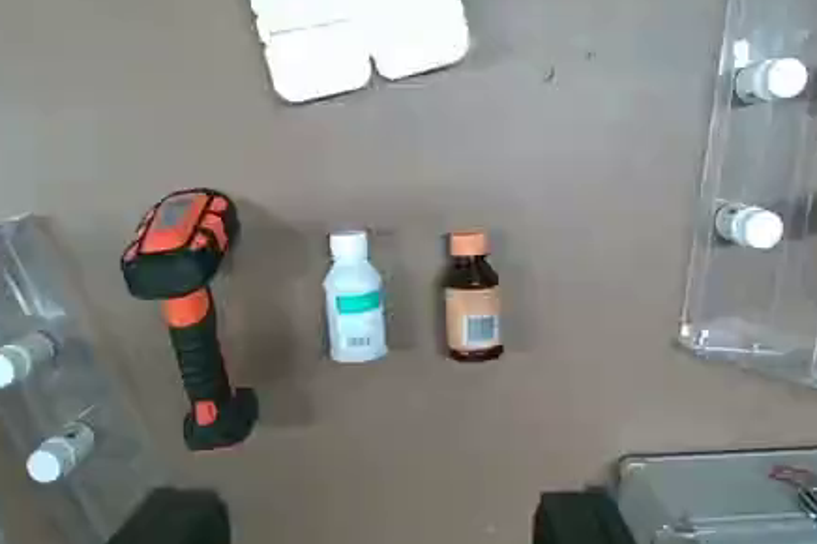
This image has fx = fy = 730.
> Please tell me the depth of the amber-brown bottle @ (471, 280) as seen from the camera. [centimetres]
Close to 55 cm.
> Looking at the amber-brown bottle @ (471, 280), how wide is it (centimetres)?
4 cm wide.
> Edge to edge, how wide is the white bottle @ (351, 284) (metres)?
Something like 0.04 m.
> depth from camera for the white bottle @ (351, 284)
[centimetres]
It's 55 cm away.
